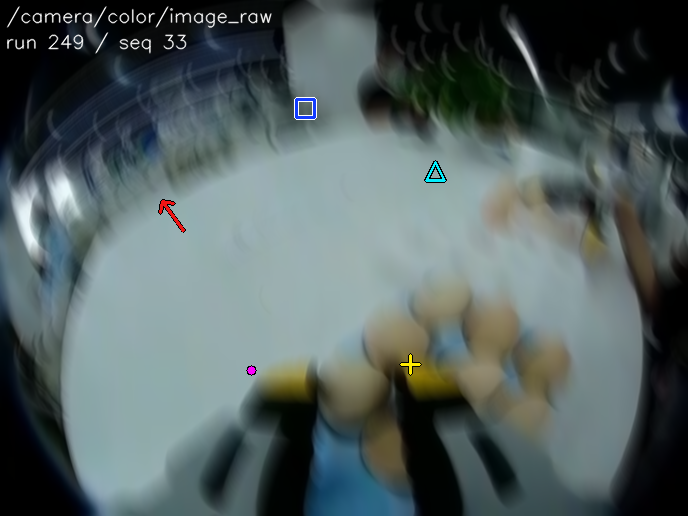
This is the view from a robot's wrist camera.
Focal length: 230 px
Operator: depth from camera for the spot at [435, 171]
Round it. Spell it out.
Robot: Forty-six centimetres
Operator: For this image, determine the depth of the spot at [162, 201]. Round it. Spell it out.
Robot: Fifty-three centimetres
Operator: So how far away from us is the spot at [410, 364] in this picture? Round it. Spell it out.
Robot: Eleven centimetres
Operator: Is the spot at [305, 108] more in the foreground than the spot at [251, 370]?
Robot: No
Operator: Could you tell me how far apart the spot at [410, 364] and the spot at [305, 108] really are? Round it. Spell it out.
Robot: Three hundred three centimetres
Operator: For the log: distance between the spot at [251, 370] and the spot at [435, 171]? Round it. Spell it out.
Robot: Fifty centimetres
